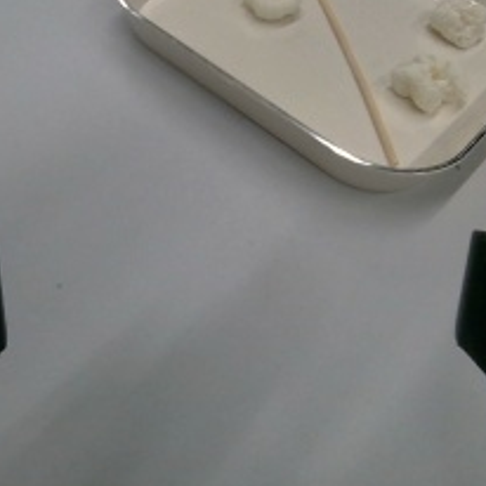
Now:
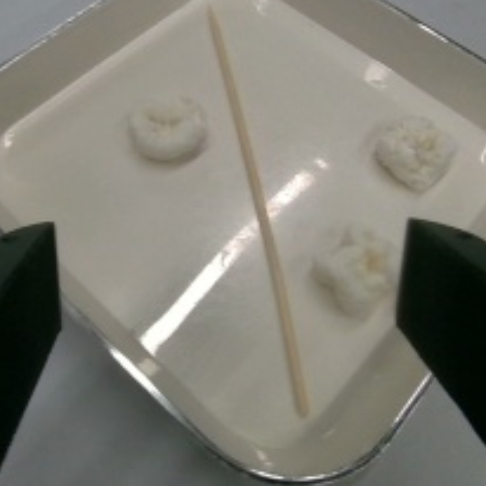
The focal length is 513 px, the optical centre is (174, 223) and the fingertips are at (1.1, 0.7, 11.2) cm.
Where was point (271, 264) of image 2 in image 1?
[359, 83]
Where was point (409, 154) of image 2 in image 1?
[456, 16]
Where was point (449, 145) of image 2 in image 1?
[485, 13]
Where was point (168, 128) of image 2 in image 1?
out of view
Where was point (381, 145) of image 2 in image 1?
[432, 16]
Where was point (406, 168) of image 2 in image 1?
[454, 27]
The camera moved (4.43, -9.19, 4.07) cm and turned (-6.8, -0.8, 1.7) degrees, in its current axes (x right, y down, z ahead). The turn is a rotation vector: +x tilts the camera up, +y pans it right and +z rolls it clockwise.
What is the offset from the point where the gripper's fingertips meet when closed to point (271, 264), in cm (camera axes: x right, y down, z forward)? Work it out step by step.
Same point in image 1: (359, 83)
Lens distortion: small
Without the rotation = (359, 83) rotated by (6.8, 0.8, -1.7) degrees = (370, 8)
Parallax in y = 8 - 264 = -256 px
Pixels from centre = 8 - 223 = -215 px
Depth = (focal length × move down - pixels from centre × move ahead) / parallax = (513 × (-9.19) - (-215) × 4.07) / (-256) = (-4714.47 - (-875.05)) / (-256) = -3839.42 / (-256) = 15.0 cm
Right of the camera = (x - centre x) × depth / focal length = (271 - 174) × 15.0 / 513 = 2.8 cm
Down from the camera = (y - centre y) × depth / focal length = (264 - 223) × 15.0 / 513 = 1.2 cm
Offset = (right, down, depth) - fingertips = (2.8, 1.2, 15.0) - (1.1, 0.7, 11.2) = (1.7, 0.5, 3.8) cm
Would closing now pinch that exact spot? no
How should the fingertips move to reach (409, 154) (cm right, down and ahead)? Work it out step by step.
Same point in image 1: (456, 16)
Lens distortion: small
Without the rotation = (456, 16) rotated by (6.8, 0.8, -1.7) degrees = (475, -70)
Parallax in y = -70 - 154 = -224 px
Pixels from centre = -70 - 223 = -293 px
Depth = (focal length × move down - pixels from centre × move ahead) / parallax = (513 × (-9.19) - (-293) × 4.07) / (-224) = (-4714.47 - (-1192.51)) / (-224) = -3521.96 / (-224) = 15.7 cm
Right of the camera = (x - centre x) × depth / focal length = (409 - 174) × 15.7 / 513 = 7.2 cm
Down from the camera = (y - centre y) × depth / focal length = (154 - 223) × 15.7 / 513 = -2.1 cm
Offset = (right, down, depth) - fingertips = (7.2, -2.1, 15.7) - (1.1, 0.7, 11.2) = (6.1, -2.8, 4.5) cm
Would closing now pinch that exact spot? no
